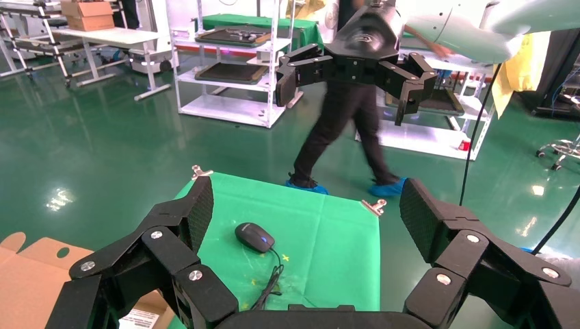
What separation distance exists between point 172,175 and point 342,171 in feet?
3.715

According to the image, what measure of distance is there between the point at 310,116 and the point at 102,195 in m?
1.808

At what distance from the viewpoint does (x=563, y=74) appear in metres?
2.722

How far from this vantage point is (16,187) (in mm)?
1734

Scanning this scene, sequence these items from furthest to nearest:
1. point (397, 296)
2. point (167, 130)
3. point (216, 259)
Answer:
point (167, 130)
point (397, 296)
point (216, 259)

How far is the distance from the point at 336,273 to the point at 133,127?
2.285 metres

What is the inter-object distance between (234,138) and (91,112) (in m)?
1.342

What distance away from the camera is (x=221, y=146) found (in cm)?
225.2

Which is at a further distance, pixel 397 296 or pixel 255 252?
pixel 397 296

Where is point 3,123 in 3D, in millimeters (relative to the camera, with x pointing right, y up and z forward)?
(-2281, 359, 2348)

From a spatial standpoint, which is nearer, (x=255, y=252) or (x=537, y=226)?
(x=255, y=252)

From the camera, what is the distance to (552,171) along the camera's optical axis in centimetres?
207.7

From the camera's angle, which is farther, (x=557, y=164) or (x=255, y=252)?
(x=557, y=164)

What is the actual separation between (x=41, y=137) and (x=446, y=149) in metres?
3.062

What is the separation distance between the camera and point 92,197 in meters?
1.697

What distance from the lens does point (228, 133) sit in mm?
2439

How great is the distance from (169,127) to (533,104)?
354.6cm

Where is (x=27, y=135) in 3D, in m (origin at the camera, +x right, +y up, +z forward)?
(-1.975, 0.246, 2.214)

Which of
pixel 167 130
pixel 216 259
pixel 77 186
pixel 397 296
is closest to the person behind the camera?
pixel 216 259

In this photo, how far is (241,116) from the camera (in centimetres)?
261.9

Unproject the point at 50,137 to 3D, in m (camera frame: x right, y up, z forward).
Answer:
(-1.802, 0.230, 2.208)

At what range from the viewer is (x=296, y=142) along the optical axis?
2.374m

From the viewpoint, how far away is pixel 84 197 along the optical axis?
1700 mm
